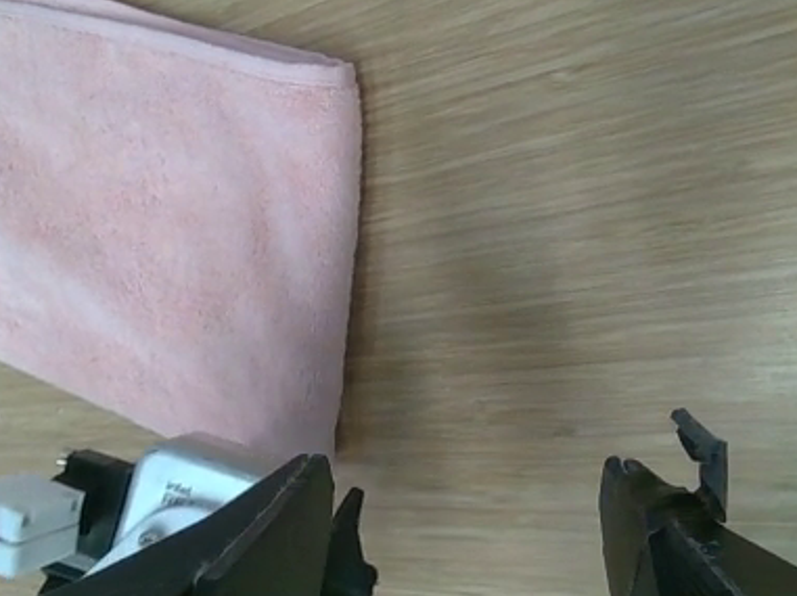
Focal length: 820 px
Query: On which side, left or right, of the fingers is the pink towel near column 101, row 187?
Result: left
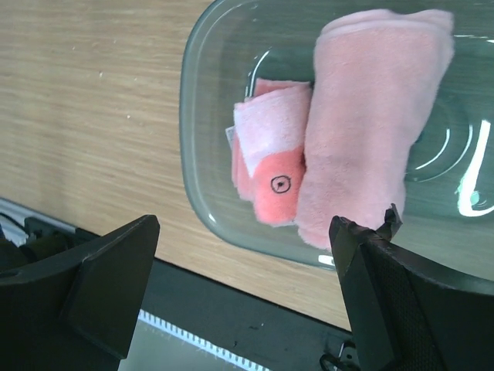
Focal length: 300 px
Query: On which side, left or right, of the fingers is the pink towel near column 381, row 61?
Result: right
